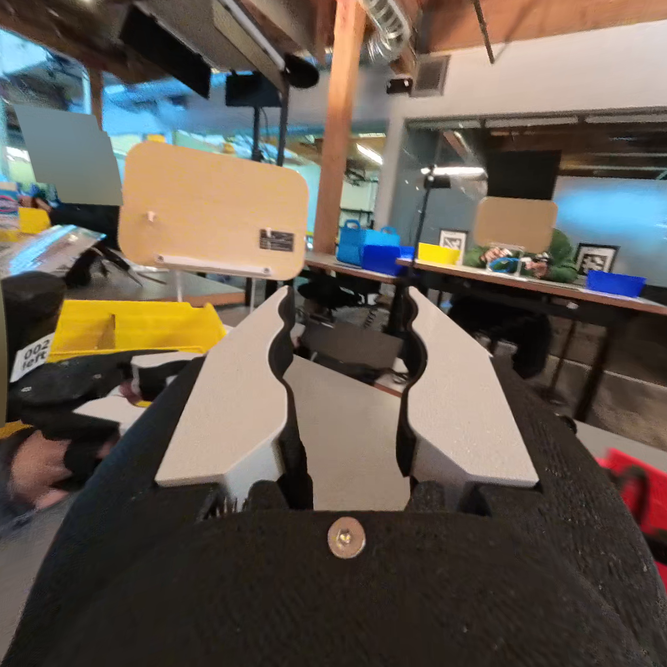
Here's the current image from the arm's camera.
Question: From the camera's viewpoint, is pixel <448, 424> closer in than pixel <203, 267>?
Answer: Yes

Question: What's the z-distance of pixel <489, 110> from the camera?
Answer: Roughly 3202 millimetres

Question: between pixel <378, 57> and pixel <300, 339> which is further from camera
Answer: Pixel <378, 57>

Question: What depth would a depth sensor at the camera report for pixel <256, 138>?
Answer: Roughly 847 millimetres

